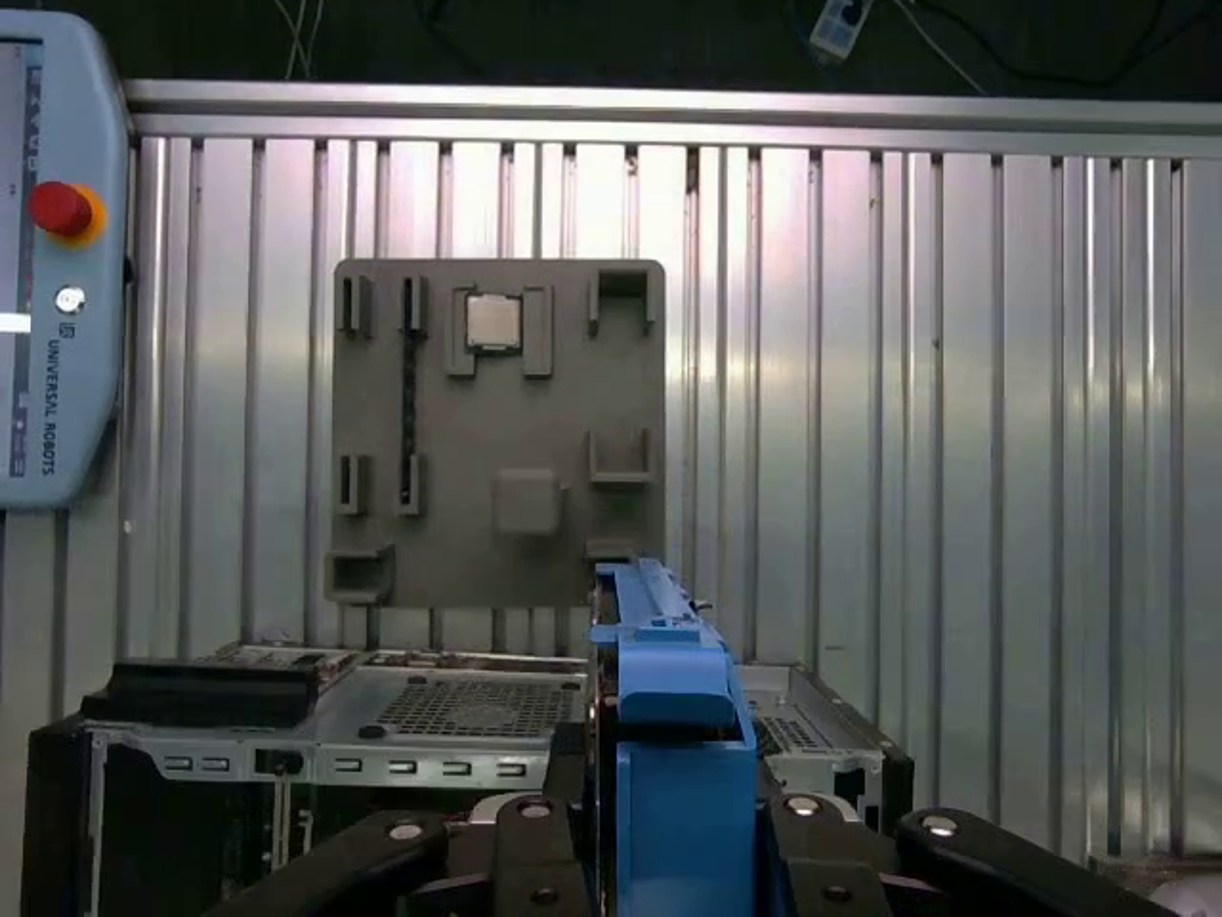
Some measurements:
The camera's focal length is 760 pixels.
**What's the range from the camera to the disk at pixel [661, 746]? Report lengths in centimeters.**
Somewhere near 12.0 centimeters.

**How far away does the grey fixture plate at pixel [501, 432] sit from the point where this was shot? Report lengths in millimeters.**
Looks like 474 millimeters.

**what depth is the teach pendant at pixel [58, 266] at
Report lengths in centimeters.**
Somewhere near 44.7 centimeters.

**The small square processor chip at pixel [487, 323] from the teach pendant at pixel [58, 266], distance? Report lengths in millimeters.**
My estimate is 257 millimeters.

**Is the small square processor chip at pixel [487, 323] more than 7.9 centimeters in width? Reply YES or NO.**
NO

